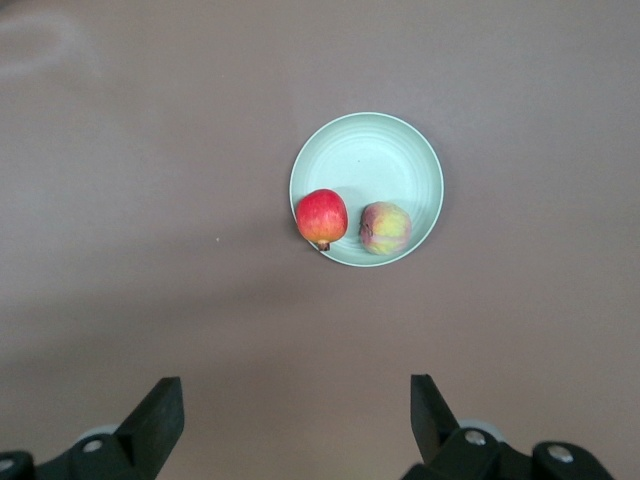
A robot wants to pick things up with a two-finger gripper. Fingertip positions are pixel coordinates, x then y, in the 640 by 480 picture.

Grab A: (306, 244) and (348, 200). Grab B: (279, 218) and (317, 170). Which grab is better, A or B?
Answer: A

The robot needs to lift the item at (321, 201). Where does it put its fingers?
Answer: [[293, 205], [351, 229]]

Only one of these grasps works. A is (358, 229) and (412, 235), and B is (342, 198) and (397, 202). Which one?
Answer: A

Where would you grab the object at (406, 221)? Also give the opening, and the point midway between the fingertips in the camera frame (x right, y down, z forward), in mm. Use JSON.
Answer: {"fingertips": [[359, 247], [410, 209]], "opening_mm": 90, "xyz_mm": [90, -18, 558]}

